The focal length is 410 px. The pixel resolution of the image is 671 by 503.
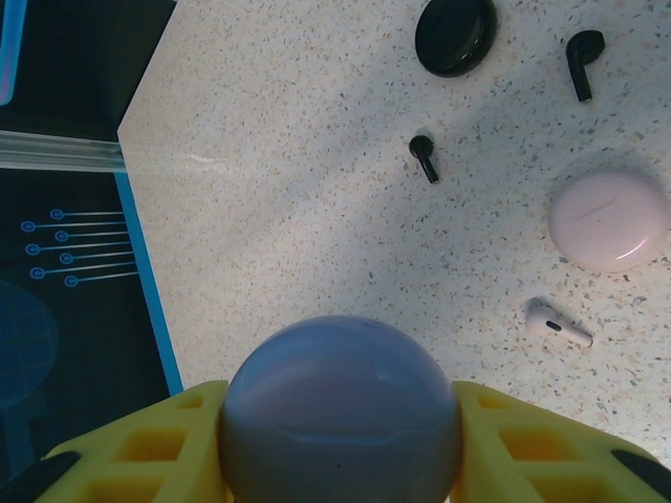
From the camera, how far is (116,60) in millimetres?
546

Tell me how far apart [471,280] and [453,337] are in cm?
4.2

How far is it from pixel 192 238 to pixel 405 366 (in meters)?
0.482

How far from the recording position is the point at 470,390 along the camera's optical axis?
0.279 feet

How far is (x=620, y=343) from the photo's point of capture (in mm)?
205

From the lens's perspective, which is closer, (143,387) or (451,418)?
(451,418)

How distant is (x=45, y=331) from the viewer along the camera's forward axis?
56.6 cm

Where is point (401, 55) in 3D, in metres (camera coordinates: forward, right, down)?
(0.280, 0.044, -0.138)

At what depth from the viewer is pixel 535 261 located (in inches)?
9.10

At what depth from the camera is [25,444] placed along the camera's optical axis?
508 mm

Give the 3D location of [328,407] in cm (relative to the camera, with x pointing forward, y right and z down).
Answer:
(7.5, -0.2, 2.8)

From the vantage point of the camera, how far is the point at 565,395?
0.740ft

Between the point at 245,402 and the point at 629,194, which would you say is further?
the point at 629,194

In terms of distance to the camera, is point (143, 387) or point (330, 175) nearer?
point (330, 175)

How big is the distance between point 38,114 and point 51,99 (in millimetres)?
41

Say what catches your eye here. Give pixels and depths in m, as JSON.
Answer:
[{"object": "pale pink round case", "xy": [607, 221], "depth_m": 0.188}, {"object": "pale pink earbud", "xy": [559, 326], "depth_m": 0.213}, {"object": "black round case", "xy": [456, 34], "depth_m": 0.232}, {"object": "round lilac charging case", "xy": [341, 419], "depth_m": 0.074}]

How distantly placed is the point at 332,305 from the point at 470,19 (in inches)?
8.91

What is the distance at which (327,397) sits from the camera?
0.075 meters
